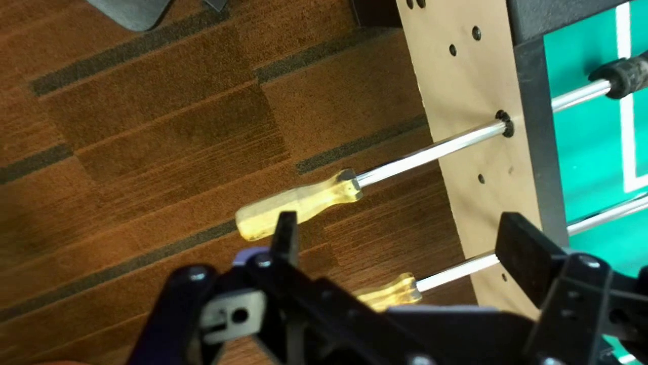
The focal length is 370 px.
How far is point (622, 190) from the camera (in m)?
0.543
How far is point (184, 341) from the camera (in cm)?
8.3
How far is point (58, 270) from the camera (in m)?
1.288
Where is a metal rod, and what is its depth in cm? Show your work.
Position in the image: (484, 132)
Endpoints: (357, 181), (506, 123)
Span in pixels = √((506 - 357)² + (181 - 123)²) = 160 px
Real span ≈ 16.3 cm
Distance = focal length · real span / span in pixels = 370 · 16.3 / 160 = 37.7 cm
